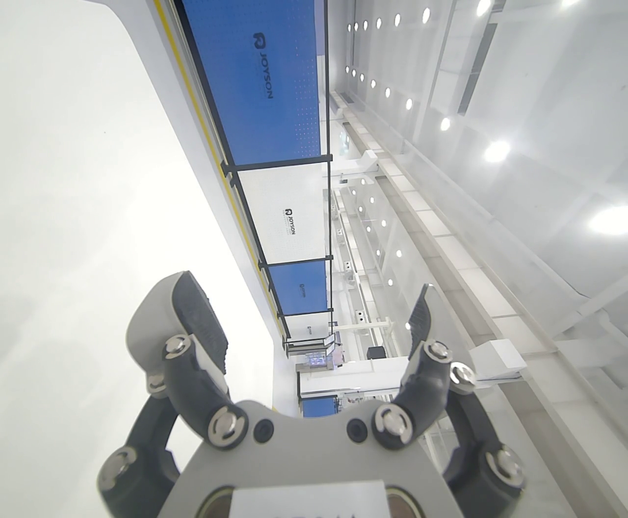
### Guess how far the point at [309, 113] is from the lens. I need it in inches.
roughly 76.9 inches

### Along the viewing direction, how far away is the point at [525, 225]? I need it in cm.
roughly 303.9 centimetres

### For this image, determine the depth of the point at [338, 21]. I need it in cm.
roughly 600.4 centimetres

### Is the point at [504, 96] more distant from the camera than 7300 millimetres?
nope

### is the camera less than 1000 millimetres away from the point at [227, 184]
nope

